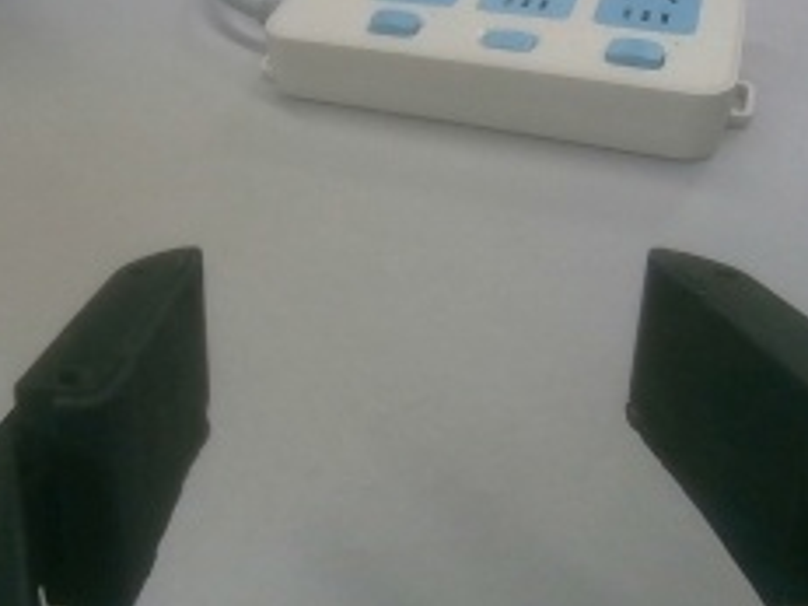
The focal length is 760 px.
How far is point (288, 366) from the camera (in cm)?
21.5
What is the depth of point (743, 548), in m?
0.078
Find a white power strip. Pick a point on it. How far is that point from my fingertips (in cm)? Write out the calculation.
Where the fingertips would meet: at (415, 293), depth: about 11.2 cm
White power strip: at (564, 54), depth: about 25.3 cm
Forward = object depth - fingertip depth = 25.3 - 11.2 = 14.1 cm
Right of the fingertips: about 6.1 cm
Down from the fingertips: about -7.1 cm
Distance = sqrt(forward^2 + right^2 + down^2) = sqrt(14.1^2 + 6.1^2 + (-7.1)^2) = 16.9 cm
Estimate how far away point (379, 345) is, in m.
0.217
